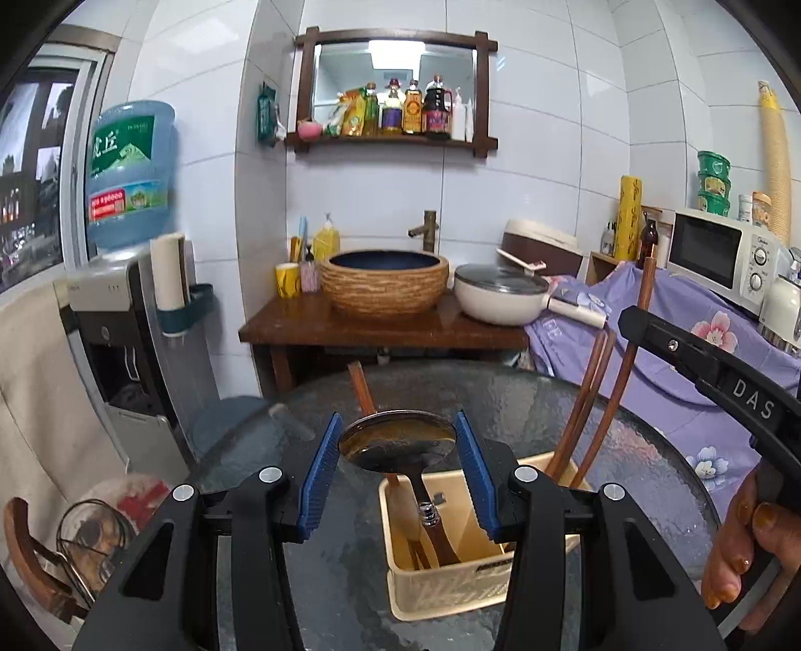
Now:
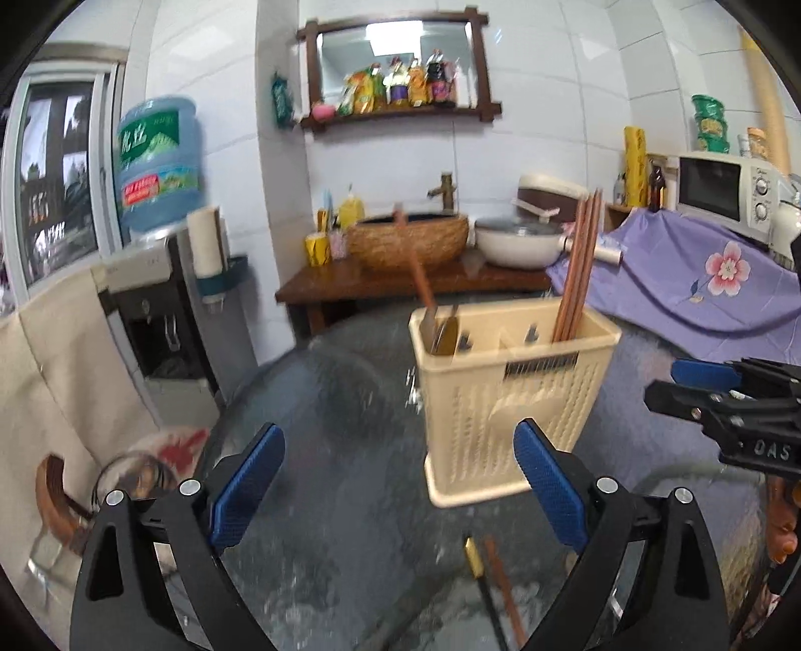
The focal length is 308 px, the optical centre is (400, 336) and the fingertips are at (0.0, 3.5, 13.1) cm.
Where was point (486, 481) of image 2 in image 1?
[448, 602]
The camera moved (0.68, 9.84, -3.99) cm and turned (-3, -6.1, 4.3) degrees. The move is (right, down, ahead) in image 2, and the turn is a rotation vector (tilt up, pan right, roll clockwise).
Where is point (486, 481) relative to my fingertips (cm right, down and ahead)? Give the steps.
Match in image 1: (448, 602)
Lens distortion: too large to triangulate
Depth by eye ≈ 23.4 cm
Right of the camera ≈ 7.4 cm
Down from the camera ≈ 12.3 cm
Offset = (right, down, depth) − fingertips = (7.4, 12.3, 23.4) − (0.0, 3.5, 13.1) = (7.4, 8.8, 10.3) cm
Between the fingers? no
